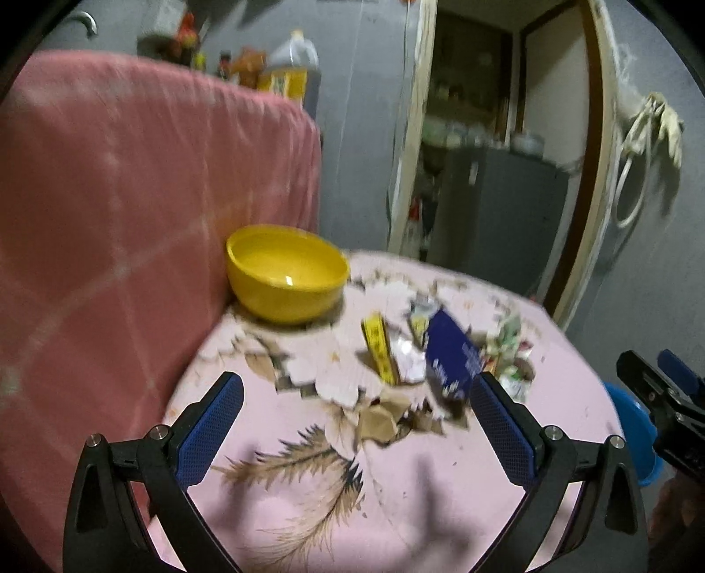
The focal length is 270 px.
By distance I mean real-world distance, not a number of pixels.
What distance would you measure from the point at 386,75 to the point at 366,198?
1.156 feet

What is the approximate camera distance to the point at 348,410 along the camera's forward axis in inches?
7.53

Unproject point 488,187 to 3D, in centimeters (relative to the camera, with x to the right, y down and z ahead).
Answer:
(55.8, -45.2, 95.2)

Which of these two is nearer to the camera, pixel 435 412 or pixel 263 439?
pixel 263 439

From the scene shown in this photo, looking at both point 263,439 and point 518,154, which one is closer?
point 263,439

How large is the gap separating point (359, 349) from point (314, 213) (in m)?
0.407

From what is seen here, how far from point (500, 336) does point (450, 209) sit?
1167mm

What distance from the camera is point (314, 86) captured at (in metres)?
0.451

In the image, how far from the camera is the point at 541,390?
0.219 meters

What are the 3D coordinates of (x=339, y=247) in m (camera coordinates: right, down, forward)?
(-0.041, -0.138, 0.748)

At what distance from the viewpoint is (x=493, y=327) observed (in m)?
0.301

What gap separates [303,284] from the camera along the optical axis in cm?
35.2

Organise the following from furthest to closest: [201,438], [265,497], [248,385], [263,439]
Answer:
[248,385] → [263,439] → [265,497] → [201,438]

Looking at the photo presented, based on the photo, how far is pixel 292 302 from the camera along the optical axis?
249 millimetres

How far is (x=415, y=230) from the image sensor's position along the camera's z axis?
1617mm

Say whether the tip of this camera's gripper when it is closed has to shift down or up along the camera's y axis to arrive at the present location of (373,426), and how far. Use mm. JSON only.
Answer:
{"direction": "down", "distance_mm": 50}

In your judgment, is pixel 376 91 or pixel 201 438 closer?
pixel 201 438

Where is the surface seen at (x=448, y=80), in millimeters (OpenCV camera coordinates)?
(694, -1575, 1415)

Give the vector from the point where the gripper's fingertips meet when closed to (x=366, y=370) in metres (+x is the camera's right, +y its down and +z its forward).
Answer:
(0.012, 0.033, 0.112)

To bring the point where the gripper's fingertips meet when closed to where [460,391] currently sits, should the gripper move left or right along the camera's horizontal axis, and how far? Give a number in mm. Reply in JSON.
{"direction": "right", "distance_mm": 84}

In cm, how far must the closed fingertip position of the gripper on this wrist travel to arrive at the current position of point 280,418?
8.3

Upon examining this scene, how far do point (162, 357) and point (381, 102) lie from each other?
70.1 centimetres

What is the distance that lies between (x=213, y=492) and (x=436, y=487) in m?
0.144

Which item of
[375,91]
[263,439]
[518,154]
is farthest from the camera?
[518,154]

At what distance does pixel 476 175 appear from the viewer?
993 millimetres

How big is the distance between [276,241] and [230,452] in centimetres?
26.3

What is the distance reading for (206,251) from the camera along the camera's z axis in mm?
223
